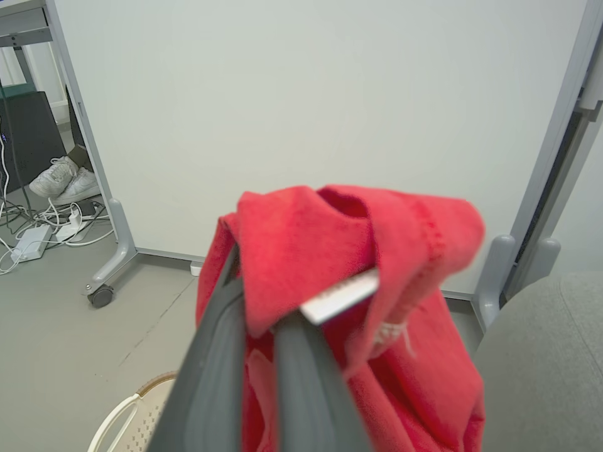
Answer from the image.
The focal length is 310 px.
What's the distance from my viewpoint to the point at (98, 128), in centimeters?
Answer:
~70.1 centimeters
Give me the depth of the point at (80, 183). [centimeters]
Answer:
~133.5 centimeters
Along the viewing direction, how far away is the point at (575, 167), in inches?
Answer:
~22.5 inches
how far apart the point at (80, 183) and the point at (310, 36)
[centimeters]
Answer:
~134.5 centimeters
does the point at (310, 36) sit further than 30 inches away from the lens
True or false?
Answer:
false
